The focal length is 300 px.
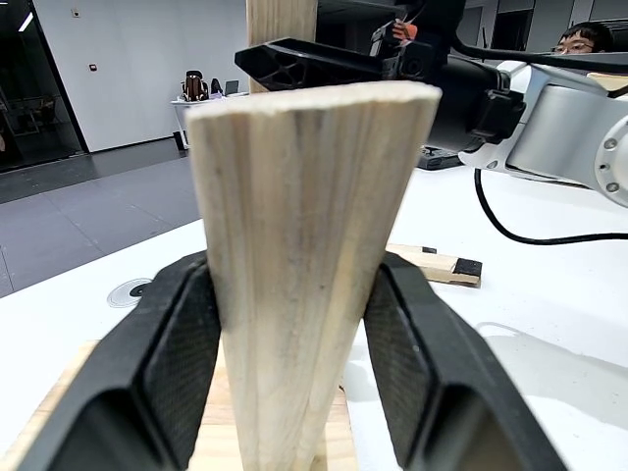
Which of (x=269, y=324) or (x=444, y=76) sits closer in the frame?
(x=269, y=324)

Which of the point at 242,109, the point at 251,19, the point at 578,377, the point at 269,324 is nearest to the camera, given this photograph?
the point at 242,109

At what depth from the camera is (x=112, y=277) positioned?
0.425 m

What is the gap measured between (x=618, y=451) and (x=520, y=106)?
23.5cm

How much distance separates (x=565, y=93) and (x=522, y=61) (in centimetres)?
3.0

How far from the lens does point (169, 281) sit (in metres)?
0.069

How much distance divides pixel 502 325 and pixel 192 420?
32.0 centimetres

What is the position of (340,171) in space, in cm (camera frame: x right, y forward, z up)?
(0.6, 6.0, 1.5)

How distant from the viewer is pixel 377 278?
0.249 feet

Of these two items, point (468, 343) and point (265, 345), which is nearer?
point (468, 343)

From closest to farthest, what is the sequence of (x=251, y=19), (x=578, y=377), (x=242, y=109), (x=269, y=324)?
1. (x=242, y=109)
2. (x=269, y=324)
3. (x=251, y=19)
4. (x=578, y=377)

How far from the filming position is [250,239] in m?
0.066

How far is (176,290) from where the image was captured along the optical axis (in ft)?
0.215

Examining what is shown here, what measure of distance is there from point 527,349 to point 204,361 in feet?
1.000

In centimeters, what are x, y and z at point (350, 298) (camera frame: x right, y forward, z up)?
(1.0, 7.7, -1.3)

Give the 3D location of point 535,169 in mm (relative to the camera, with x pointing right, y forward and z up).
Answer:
(136, 181, 47)

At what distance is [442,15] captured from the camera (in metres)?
0.148

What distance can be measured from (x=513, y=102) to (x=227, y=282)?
6.92 inches

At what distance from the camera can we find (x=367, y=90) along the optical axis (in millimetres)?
57

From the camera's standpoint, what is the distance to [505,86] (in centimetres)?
16.6

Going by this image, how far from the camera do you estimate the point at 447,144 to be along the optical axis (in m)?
0.185

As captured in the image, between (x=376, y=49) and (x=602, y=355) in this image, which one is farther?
(x=602, y=355)

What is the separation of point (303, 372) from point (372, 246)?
48mm
